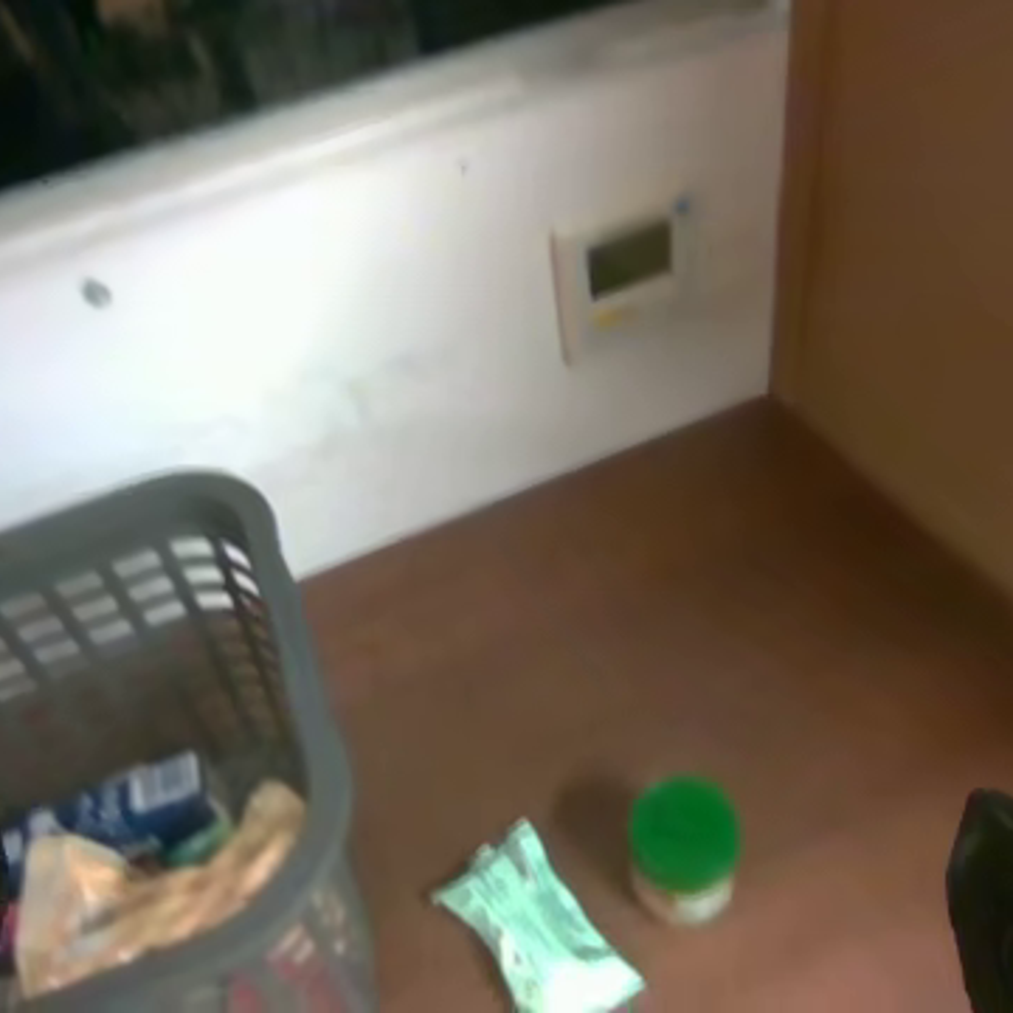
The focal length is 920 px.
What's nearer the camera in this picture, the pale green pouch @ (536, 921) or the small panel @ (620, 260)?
The pale green pouch is the nearer one.
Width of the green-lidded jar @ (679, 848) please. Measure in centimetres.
Roughly 6.5 centimetres.
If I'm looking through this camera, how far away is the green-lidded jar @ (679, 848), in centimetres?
The camera is 54.7 centimetres from the green-lidded jar @ (679, 848).
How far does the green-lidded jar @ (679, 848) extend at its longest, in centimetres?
It comes to about 9.5 centimetres.
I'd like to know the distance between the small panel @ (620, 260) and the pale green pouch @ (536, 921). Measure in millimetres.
~514 millimetres
